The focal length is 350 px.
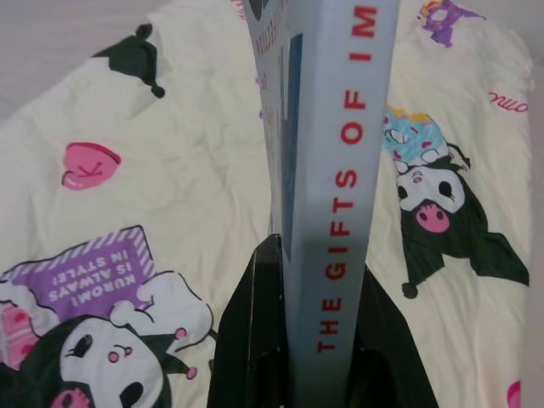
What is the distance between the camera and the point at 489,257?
0.392m

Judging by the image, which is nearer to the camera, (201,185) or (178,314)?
(178,314)

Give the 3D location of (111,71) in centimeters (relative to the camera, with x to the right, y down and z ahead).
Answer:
(-21.0, -16.8, 45.6)

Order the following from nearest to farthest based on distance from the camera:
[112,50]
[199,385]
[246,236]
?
[199,385] < [246,236] < [112,50]

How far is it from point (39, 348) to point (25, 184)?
171mm

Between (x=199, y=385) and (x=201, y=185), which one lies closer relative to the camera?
(x=199, y=385)

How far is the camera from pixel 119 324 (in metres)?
0.317

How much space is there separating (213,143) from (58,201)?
0.605ft

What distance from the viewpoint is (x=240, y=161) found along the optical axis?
1.421ft

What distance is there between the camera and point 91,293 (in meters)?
0.325

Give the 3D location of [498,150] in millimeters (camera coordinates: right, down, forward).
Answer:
(317, -69, 484)

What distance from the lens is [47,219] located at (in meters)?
0.353

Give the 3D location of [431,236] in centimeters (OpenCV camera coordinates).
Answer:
(18.4, 4.2, 39.8)

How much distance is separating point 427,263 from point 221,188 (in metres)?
0.245

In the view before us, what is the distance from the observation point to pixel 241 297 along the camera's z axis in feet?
0.243

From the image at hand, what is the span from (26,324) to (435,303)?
0.380 m

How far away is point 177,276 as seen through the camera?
0.346 meters

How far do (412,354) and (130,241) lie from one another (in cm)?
33.8

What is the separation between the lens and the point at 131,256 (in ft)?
1.140

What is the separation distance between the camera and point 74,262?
334 mm

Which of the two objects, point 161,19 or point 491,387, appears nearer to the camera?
point 491,387

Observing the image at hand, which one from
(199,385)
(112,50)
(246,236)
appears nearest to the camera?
(199,385)

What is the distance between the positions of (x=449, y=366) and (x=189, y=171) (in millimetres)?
331
